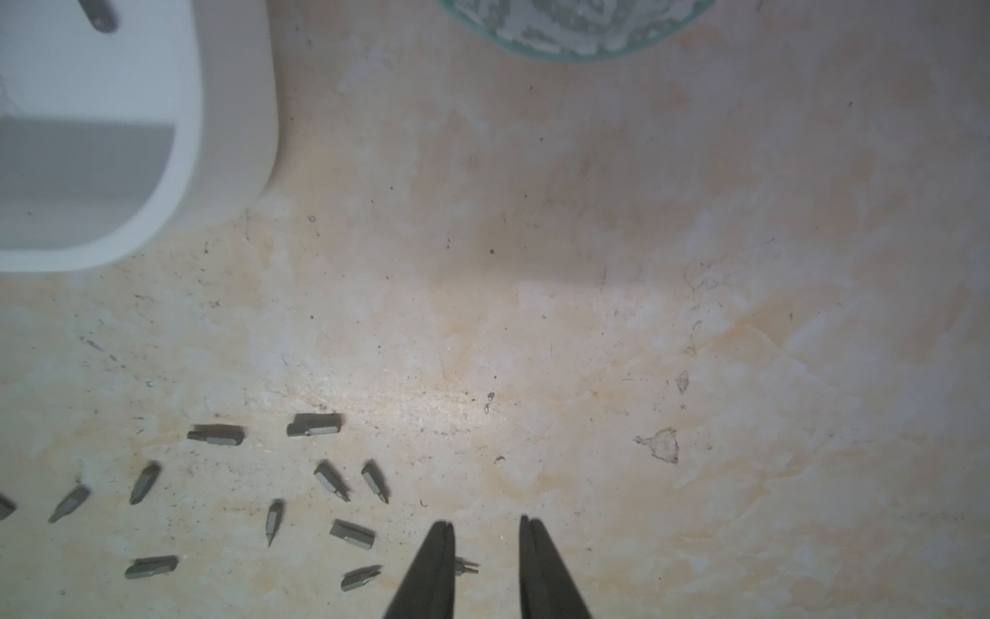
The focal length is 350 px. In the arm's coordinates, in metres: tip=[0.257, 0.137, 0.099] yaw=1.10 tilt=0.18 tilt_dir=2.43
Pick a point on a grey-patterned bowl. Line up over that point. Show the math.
Grey-patterned bowl: pixel (579, 27)
Spot straight below the gripper: (492, 379)
Gap right in the image ≈ 0.029 m
Gap up in the image ≈ 0.136 m
Image right, in the arm's axes = (cos(yaw), sin(yaw)) = (cos(1.10), sin(1.10)) = (0.454, 0.891)
Image up, in the arm's axes = (-sin(yaw), cos(yaw)) = (-0.891, 0.454)
Move = gap right × image right + gap up × image up = 0.029 × (0.454, 0.891) + 0.136 × (-0.891, 0.454) = (-0.108, 0.088) m
Target = tip + move = (0.257, 0.137) + (-0.108, 0.088) = (0.149, 0.225) m
Distance to move = √((-0.108)² + 0.088²) = 0.139 m
Lined up already (within 0.02 m)? 0.139 ≥ 0.02, so no
